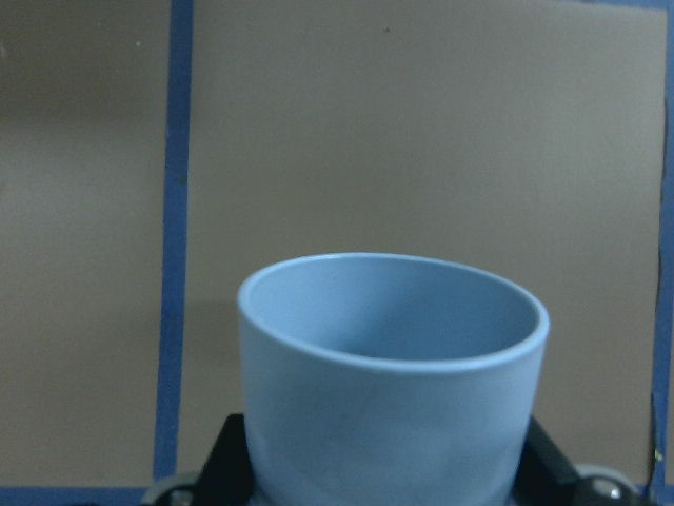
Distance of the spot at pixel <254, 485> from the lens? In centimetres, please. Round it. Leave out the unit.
11

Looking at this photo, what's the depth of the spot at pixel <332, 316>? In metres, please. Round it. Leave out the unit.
0.17

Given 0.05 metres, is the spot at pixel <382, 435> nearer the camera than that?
No

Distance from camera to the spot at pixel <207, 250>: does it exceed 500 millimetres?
No

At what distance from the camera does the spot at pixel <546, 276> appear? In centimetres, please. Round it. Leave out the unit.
24

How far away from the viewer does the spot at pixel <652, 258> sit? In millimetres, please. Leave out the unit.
246

